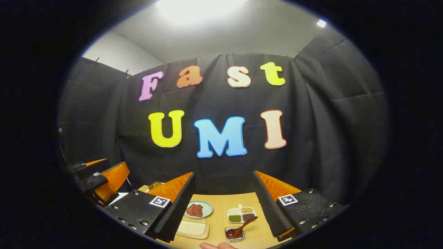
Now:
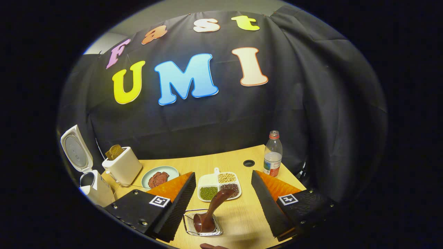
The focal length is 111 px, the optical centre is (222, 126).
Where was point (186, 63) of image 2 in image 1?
[223, 125]
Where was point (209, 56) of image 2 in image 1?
[242, 119]
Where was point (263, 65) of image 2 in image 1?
[284, 128]
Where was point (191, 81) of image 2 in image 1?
[226, 142]
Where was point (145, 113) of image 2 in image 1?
[184, 159]
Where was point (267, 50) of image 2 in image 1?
[289, 109]
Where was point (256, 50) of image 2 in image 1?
[280, 113]
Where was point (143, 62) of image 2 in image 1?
[182, 112]
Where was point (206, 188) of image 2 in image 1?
[233, 216]
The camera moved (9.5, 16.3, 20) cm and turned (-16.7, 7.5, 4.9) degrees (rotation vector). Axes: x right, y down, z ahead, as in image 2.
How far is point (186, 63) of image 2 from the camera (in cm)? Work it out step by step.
Match in image 1: (223, 125)
Lens distortion: too large to triangulate
Depth by eye ~ 48.7 cm
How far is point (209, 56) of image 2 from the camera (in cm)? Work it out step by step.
Match in image 1: (242, 119)
Lens distortion: too large to triangulate
Depth by eye ~ 48.6 cm
